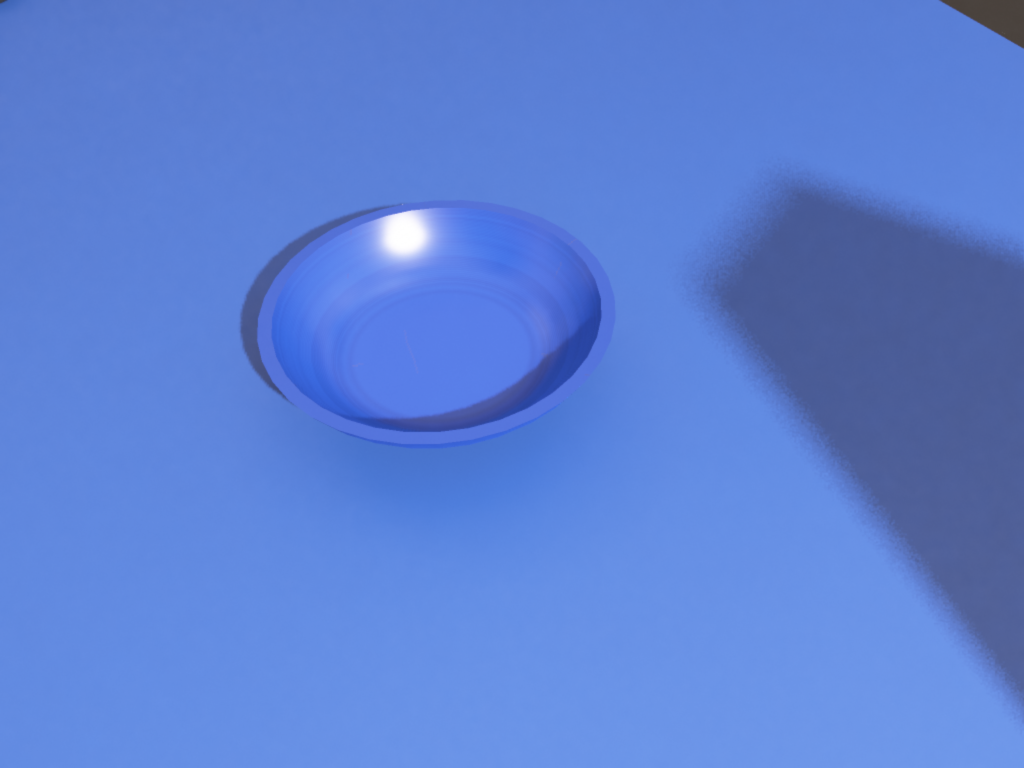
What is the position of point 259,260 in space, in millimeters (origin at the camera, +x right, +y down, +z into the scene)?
(-64, -32, 264)

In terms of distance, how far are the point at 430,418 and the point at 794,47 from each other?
0.625 feet

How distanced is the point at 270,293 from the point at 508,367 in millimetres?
55

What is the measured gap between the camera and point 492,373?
0.748ft

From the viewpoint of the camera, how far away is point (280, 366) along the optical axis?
0.212 meters

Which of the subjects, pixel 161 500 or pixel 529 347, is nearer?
pixel 161 500

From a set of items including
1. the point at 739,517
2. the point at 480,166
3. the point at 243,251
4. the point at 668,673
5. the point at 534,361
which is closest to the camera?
the point at 668,673

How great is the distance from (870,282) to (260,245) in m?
0.154

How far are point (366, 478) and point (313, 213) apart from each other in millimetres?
93

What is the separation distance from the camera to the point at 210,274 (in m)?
0.261

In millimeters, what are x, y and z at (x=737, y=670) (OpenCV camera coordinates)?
(40, 50, 182)

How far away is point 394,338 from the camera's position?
23.7 centimetres

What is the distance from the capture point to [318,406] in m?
0.204

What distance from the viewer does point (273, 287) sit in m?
0.229

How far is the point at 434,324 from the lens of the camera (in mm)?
239

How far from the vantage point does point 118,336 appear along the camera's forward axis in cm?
24.6

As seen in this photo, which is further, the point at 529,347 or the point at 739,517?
the point at 529,347
